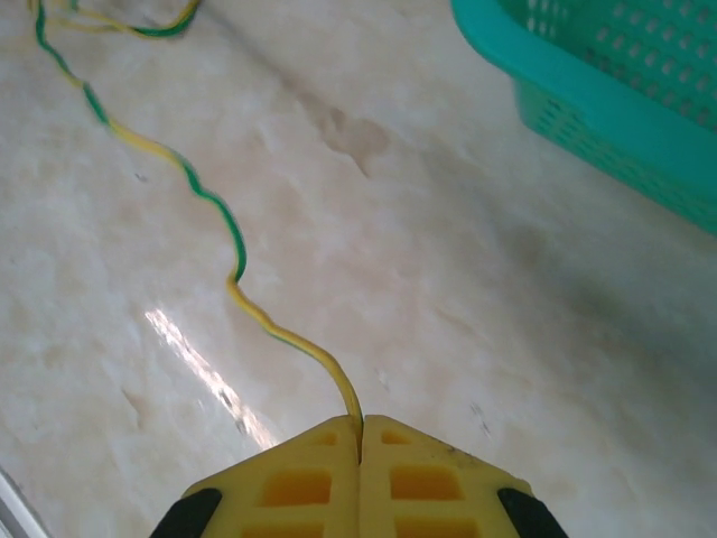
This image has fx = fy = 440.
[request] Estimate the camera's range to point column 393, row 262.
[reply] 23.2 centimetres
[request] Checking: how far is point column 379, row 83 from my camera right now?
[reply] 24.3 centimetres
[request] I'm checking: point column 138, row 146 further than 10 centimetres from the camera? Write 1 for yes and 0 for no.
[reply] 1
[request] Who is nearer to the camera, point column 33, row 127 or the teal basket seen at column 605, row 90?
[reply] the teal basket seen at column 605, row 90
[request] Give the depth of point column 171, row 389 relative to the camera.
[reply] 24.2 centimetres
